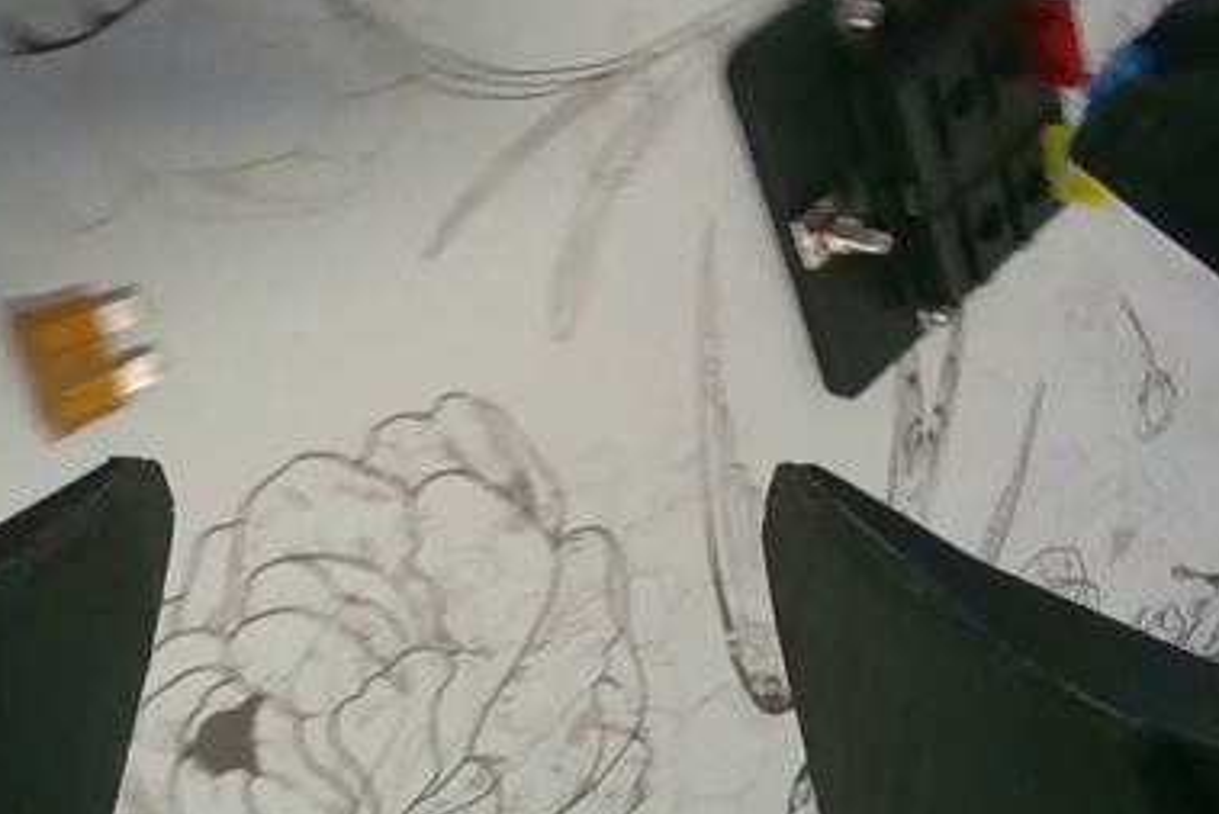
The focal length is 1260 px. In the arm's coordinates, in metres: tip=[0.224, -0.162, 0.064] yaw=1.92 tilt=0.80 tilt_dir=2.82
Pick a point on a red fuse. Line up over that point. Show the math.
Red fuse: at (1056, 56)
Going straight down, the gripper lands at: (227, 362)
Gap right in the picture: about 0.166 m
Gap up in the picture: about 0.044 m
Picture right, in the arm's axes = (cos(yaw), sin(yaw)) = (cos(1.92), sin(1.92)) = (-0.342, 0.940)
Picture up, in the arm's axes = (-sin(yaw), cos(yaw)) = (-0.940, -0.342)
Move = gap right * picture right + gap up * picture up = 0.166 * (-0.342, 0.940) + 0.044 * (-0.940, -0.342) = (-0.098, 0.141) m
Goal = tip + move = (0.224, -0.162) + (-0.098, 0.141) = (0.126, -0.021) m
Length of the move = sqrt((-0.098)^2 + 0.141^2) = 0.172 m
Lined up before moving (within 0.02 m)? 0.172 >= 0.02, so no
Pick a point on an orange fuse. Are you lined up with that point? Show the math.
Orange fuse: at (82, 365)
Going straight down, the gripper lands at: (227, 362)
Gap right in the picture: about -0.023 m
Gap up in the picture: about 0.004 m
Picture right, in the arm's axes = (cos(yaw), sin(yaw)) = (cos(1.92), sin(1.92)) = (-0.342, 0.940)
Picture up, in the arm's axes = (-sin(yaw), cos(yaw)) = (-0.940, -0.342)
Move = gap right * picture right + gap up * picture up = -0.023 * (-0.342, 0.940) + 0.004 * (-0.940, -0.342) = (0.004, -0.023) m
Goal = tip + move = (0.224, -0.162) + (0.004, -0.023) = (0.228, -0.185) m
Length of the move = sqrt(0.004^2 + (-0.023)^2) = 0.023 m
Lined up (within 0.02 m)? 0.023 >= 0.02, so no
